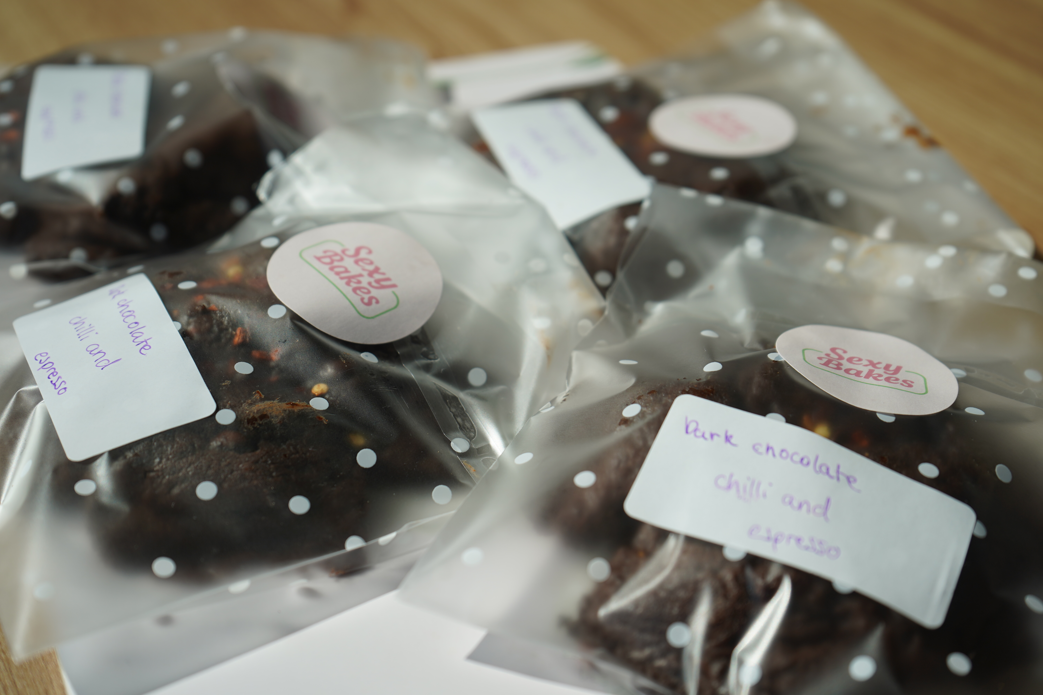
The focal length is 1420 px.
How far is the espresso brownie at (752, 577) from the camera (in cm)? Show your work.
Endpoints: (546, 523), (1042, 523)
True size ≈ 10.7 cm
Size in pixels = 1042 - 546 = 496 px
Depth = focal length * true size / size in pixels = 1420 * 10.7 / 496 = 30.6 cm
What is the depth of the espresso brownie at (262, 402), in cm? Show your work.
Endpoints: (55, 480), (470, 480)
True size ≈ 9.9 cm
Size in pixels = 470 - 55 = 415 px
Depth = focal length * true size / size in pixels = 1420 * 9.9 / 415 = 33.9 cm
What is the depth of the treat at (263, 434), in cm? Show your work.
Endpoints: (55, 478), (471, 478)
True size ≈ 9.9 cm
Size in pixels = 471 - 55 = 416 px
Depth = focal length * true size / size in pixels = 1420 * 9.9 / 416 = 33.8 cm
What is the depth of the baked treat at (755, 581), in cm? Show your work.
Endpoints: (545, 518), (1042, 518)
True size ≈ 10.6 cm
Size in pixels = 1042 - 545 = 497 px
Depth = focal length * true size / size in pixels = 1420 * 10.6 / 497 = 30.3 cm
